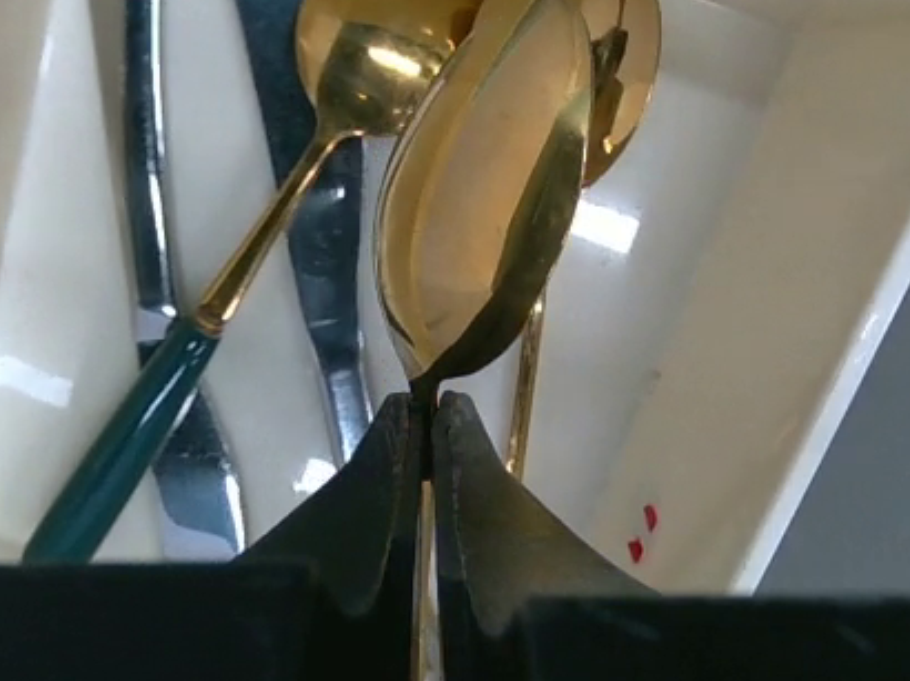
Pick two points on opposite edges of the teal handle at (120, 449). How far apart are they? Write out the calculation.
Physical span ≈ 1.4 cm
Edges: (98, 435), (147, 467)
Span in the image = √((147 - 98)² + (467 - 435)²) = 59 px
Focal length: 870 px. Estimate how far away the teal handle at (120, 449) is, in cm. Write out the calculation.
Depth = focal length × physical span / span in the image = 870 × 1.4 / 59 = 20.6 cm
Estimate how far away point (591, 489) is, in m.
0.21
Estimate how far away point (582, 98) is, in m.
0.12
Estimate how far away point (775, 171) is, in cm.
17.7
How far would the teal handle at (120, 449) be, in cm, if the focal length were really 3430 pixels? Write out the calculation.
Depth = focal length × physical span / span in the image = 3430 × 1.4 / 59 = 81.4 cm
